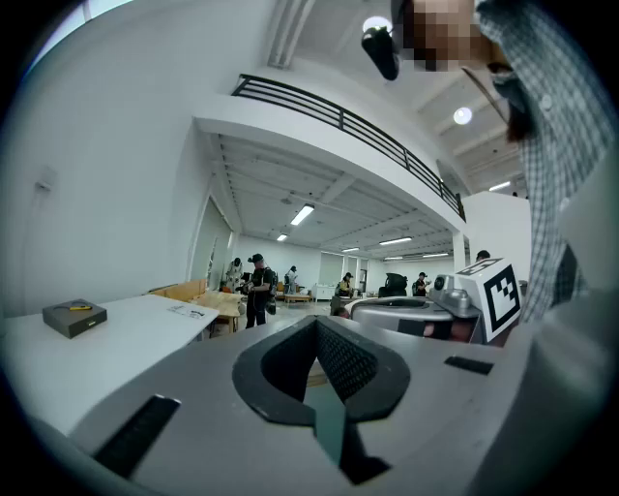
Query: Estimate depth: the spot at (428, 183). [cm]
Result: 275.5 centimeters or so.
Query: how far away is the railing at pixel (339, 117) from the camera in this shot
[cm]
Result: Maybe 181.7 centimeters.
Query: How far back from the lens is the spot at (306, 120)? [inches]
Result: About 52.7 inches from the camera.
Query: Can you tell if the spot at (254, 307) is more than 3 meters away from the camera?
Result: Nope
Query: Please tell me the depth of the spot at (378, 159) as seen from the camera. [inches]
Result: Roughly 67.4 inches from the viewpoint.
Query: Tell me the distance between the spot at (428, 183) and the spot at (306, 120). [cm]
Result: Roughly 318.0 centimeters in a straight line.
